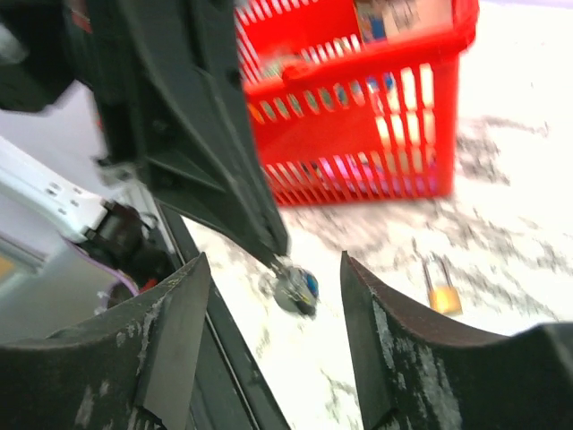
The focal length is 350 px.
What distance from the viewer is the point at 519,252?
37.6 centimetres

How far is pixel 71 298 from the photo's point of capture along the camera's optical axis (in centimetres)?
65.0

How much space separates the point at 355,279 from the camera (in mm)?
112

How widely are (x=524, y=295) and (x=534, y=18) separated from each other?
19.94 inches

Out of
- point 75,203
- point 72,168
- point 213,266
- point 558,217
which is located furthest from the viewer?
point 72,168

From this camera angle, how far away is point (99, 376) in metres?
0.061

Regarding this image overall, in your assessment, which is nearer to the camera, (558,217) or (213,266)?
(558,217)

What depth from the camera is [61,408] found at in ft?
0.184

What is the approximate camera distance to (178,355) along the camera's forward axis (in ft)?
0.337

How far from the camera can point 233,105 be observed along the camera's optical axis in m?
0.154

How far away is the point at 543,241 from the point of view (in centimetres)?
37.3

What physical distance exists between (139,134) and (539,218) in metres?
0.418

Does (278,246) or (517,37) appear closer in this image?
(278,246)

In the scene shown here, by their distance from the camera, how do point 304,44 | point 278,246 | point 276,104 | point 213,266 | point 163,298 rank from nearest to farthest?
point 163,298 < point 278,246 < point 276,104 < point 213,266 < point 304,44

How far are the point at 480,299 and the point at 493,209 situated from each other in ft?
0.387

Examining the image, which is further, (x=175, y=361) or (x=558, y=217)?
(x=558, y=217)

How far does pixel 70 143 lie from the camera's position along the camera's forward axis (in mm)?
696

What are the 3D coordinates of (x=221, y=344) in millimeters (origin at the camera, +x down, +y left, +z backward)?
(168, 89, -461)

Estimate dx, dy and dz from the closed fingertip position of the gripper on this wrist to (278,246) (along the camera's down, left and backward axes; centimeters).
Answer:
(-0.7, -0.2, -0.5)

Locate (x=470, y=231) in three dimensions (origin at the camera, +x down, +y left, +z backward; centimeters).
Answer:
(1.7, -21.4, -41.2)

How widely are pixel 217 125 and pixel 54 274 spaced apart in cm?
75.5

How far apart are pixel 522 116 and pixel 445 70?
0.896 feet

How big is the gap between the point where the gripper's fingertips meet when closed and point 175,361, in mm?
59

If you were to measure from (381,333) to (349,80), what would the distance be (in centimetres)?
26.9

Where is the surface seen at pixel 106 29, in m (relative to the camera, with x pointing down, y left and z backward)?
(-0.074, 0.072, -0.137)

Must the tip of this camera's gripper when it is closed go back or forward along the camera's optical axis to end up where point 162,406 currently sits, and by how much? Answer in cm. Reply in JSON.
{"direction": "back", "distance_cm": 5.9}

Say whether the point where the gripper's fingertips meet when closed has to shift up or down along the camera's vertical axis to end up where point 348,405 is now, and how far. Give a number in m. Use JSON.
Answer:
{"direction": "down", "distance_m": 0.173}
